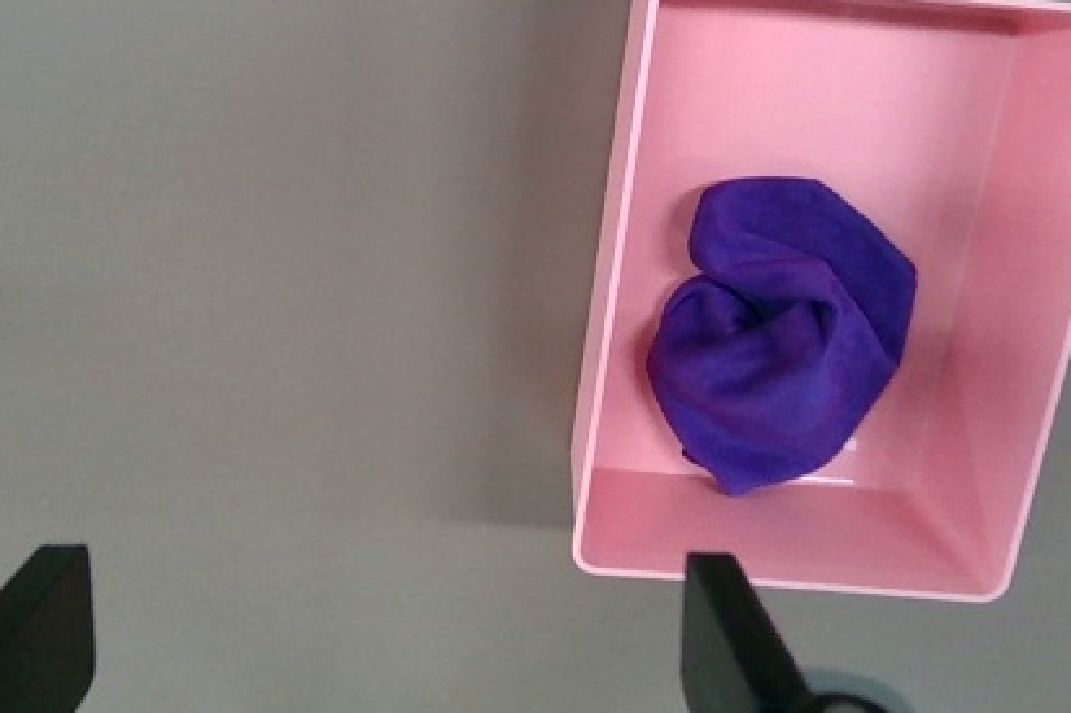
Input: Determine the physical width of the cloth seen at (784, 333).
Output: 5.4 in
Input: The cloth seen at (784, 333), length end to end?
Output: 7.7 in
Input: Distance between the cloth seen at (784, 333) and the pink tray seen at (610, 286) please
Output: 4.9 in
